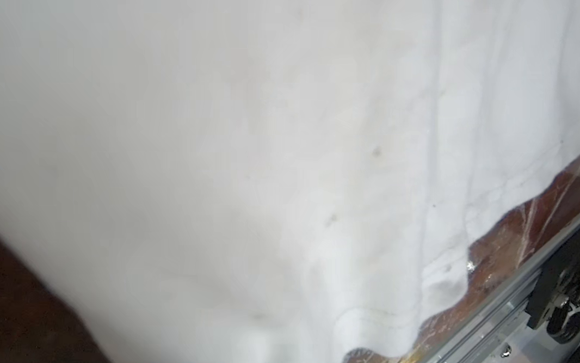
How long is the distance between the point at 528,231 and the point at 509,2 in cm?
15.4

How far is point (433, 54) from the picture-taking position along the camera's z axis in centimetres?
8.0

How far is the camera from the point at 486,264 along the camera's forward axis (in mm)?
201

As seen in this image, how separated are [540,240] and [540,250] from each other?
13mm

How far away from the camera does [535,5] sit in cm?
11.2

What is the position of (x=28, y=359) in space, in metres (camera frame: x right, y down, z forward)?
(-0.047, 0.030, 0.058)

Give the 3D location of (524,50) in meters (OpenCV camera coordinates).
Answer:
(0.063, -0.034, 0.118)

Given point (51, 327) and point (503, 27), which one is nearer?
point (51, 327)

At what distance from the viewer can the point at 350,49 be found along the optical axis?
66 millimetres

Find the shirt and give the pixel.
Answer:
(201,83)

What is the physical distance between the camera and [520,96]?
12.7 cm

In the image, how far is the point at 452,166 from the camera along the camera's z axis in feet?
0.363

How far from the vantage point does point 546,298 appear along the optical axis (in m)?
0.297

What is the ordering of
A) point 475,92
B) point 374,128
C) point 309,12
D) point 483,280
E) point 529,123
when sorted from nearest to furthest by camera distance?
point 309,12 → point 374,128 → point 475,92 → point 529,123 → point 483,280

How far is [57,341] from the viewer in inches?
2.38

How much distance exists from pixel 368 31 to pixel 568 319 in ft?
1.246

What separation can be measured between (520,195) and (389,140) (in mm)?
107

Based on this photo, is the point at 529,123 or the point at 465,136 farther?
the point at 529,123
